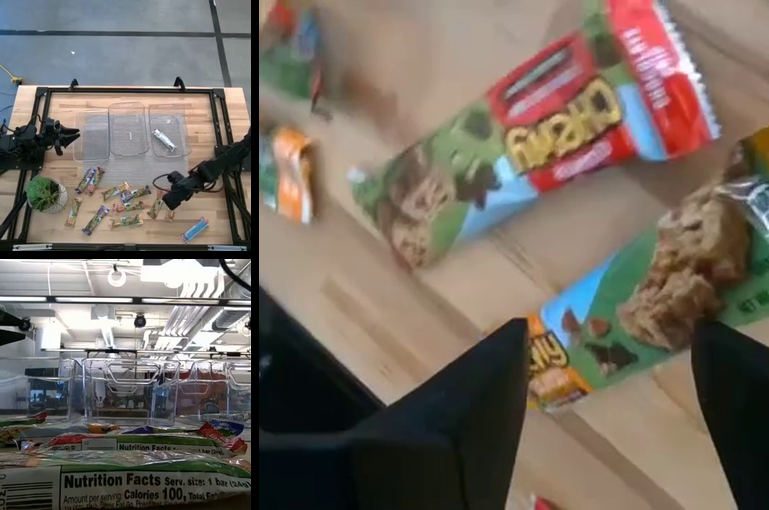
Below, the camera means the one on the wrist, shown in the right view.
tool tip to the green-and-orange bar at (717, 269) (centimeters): 2.8
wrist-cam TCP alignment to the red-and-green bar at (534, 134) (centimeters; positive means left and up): (1.9, 4.4)
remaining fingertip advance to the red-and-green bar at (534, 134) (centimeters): 2.3
